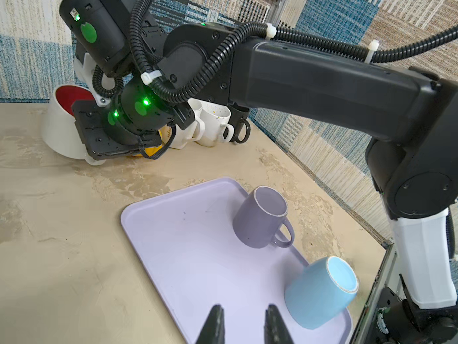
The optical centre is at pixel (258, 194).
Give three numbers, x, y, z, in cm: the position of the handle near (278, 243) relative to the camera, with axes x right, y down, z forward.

(6.3, 10.1, 45.3)

